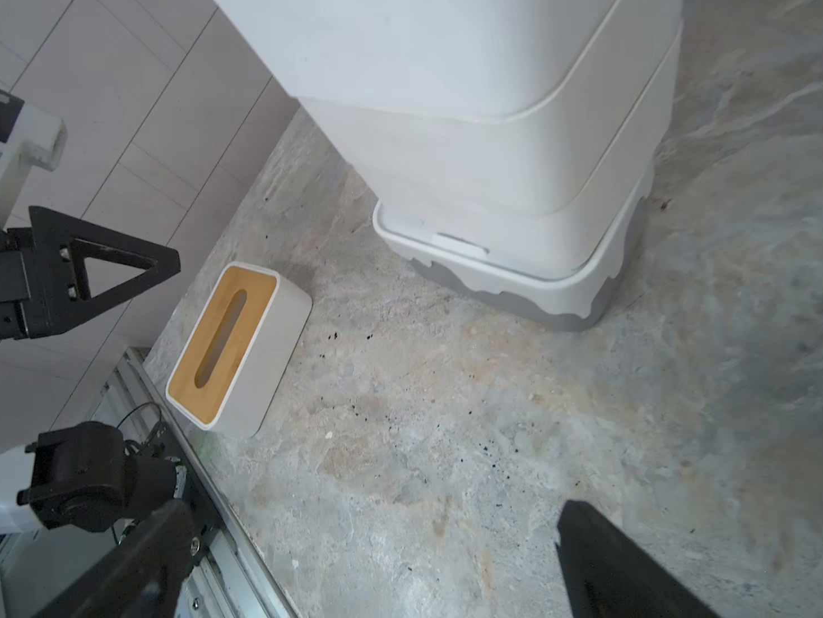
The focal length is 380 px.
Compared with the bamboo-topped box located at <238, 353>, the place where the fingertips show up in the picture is lower.
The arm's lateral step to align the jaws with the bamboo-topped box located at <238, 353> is 15.7 cm left.
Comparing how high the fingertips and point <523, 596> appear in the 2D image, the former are higher.
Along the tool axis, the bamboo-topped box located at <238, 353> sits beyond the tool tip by 29.3 cm.
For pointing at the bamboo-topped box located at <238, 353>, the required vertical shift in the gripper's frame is down.
